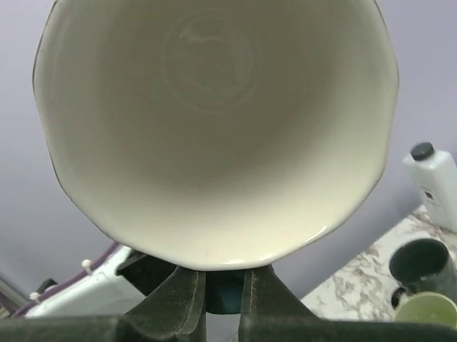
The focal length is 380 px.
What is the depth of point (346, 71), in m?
0.097
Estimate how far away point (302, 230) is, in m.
0.107
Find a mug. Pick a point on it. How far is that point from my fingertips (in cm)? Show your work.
Where the fingertips would meet: at (231, 251), depth ≈ 14.9 cm
Mug: at (422, 266), depth ≈ 59.7 cm
Ahead = object depth - fingertip depth = 59.7 - 14.9 = 44.8 cm
Right of the fingertips ≈ 28.6 cm
Down from the fingertips ≈ 8.3 cm
Distance = sqrt(ahead^2 + right^2 + down^2) = sqrt(44.8^2 + 28.6^2 + 8.3^2) = 53.8 cm
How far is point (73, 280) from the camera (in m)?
0.414
